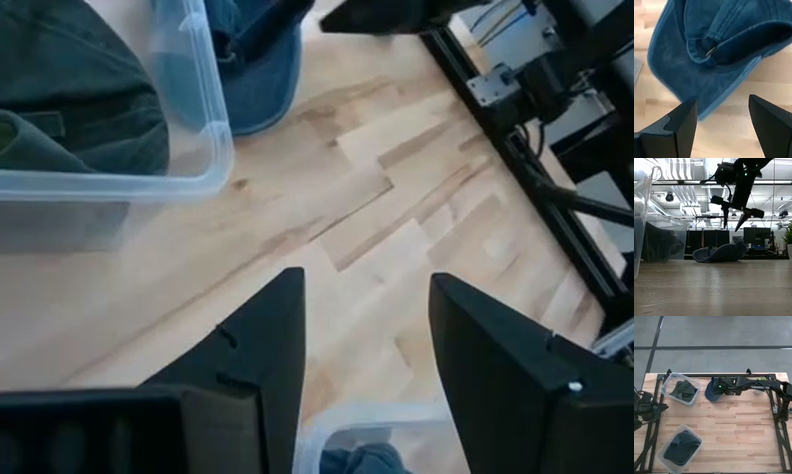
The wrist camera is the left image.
- the dark green cap at (8, 82) lateral offset from jaws: Left 20.5 cm.
- up/down move to align with the dark green cap at (8, 82) (tool frame): Up 2.6 cm.
- axial distance tip to the dark green cap at (8, 82): 20.3 cm.
